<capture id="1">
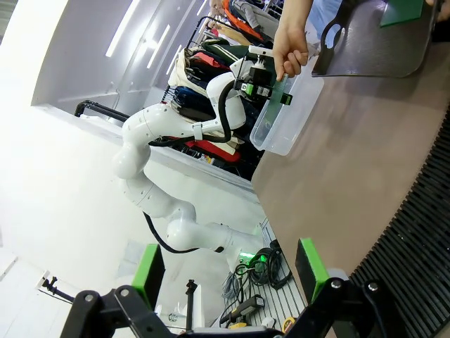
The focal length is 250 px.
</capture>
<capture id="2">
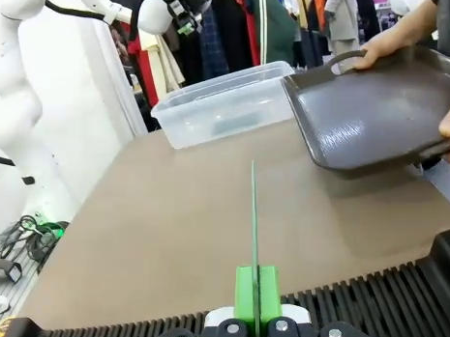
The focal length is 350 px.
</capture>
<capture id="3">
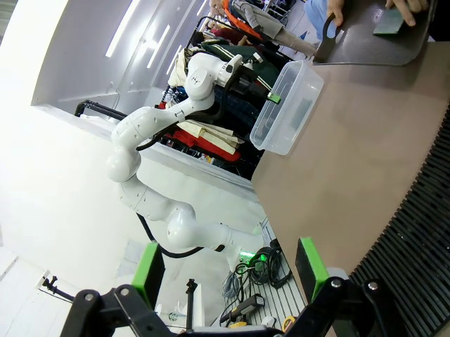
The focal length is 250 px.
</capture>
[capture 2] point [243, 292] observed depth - 0.14 m
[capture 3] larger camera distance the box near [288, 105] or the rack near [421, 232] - The box
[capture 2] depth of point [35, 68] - 1.79 m
